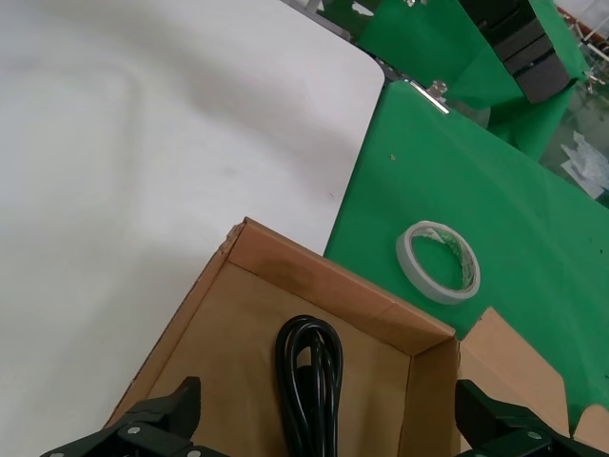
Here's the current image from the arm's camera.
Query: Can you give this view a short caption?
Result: A gripper reaches over an open cardboard box holding a coiled black cable, with a roll of tape nearby.
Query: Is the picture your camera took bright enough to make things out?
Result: Yes, the scene is evenly lit and bright enough to make things out, though it looks slightly soft.
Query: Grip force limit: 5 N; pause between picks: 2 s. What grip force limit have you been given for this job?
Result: 5 N
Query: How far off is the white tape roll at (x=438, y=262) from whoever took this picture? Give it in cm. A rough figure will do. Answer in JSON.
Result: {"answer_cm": 40}
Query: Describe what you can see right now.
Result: I see an open cardboard box with a bundled black cable inside, a roll of tape on a green surface, a white tabletop to the left, and black gripper fingers at the bottom edge.
